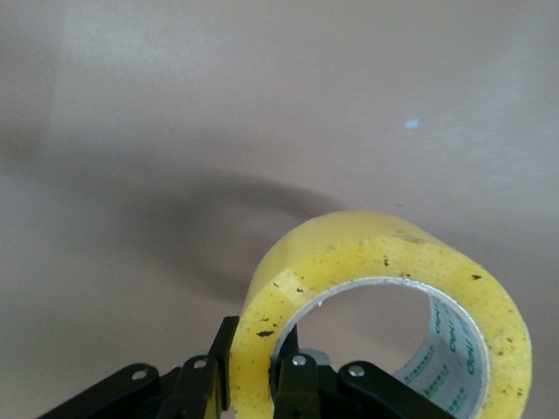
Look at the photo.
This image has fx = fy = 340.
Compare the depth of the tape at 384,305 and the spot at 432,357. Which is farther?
the tape at 384,305
